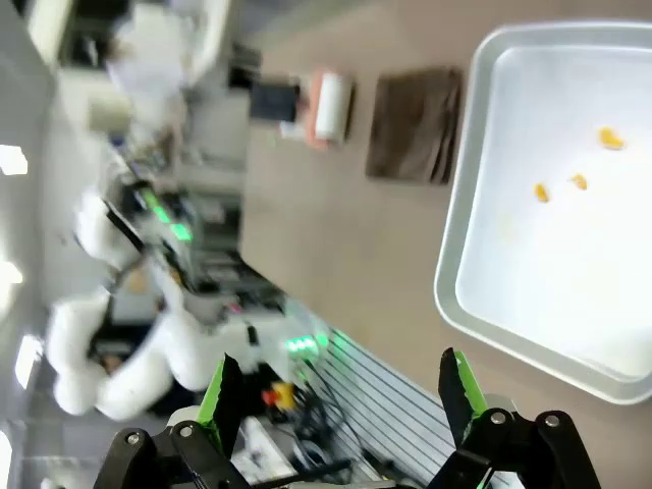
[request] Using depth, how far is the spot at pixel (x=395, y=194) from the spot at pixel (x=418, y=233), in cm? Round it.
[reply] 8
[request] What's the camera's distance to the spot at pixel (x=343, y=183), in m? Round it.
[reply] 0.65
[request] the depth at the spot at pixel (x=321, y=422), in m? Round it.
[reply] 0.95
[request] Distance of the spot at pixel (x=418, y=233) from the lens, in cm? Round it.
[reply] 51
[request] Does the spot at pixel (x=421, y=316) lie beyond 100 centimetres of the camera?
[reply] No.
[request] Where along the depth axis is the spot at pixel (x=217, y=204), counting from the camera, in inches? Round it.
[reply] 94
